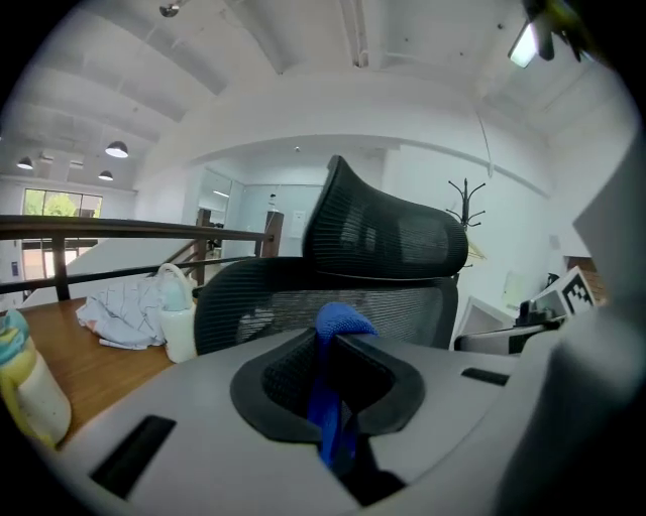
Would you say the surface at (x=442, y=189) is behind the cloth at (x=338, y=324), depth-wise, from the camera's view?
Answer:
yes
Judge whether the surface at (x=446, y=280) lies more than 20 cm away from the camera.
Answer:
yes
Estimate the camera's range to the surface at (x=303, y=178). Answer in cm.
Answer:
348.9 cm.
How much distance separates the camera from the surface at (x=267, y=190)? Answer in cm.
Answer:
Roughly 377.0 cm from the viewpoint.
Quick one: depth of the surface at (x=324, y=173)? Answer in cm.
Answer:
I'd say 335.4 cm.
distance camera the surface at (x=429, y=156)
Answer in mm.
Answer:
1167 mm, roughly.
